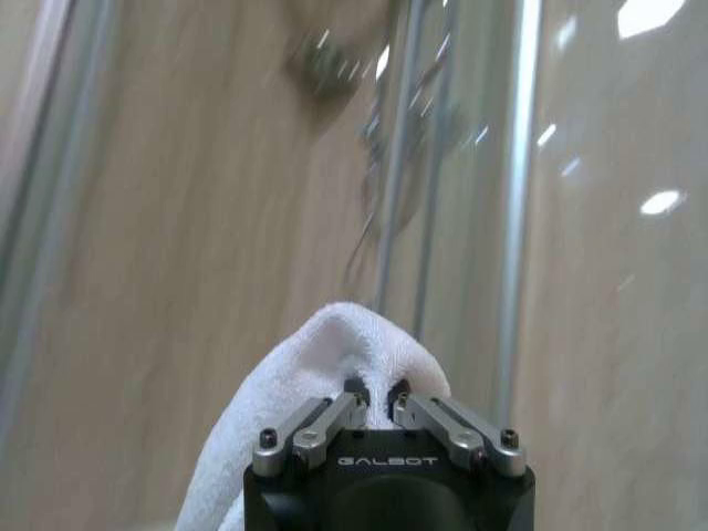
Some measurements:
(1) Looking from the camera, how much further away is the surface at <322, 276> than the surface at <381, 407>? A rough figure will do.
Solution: 18 inches
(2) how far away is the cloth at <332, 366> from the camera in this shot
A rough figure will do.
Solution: 9 inches
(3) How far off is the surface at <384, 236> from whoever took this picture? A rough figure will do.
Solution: 26 inches
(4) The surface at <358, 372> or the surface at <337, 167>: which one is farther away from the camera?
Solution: the surface at <337, 167>
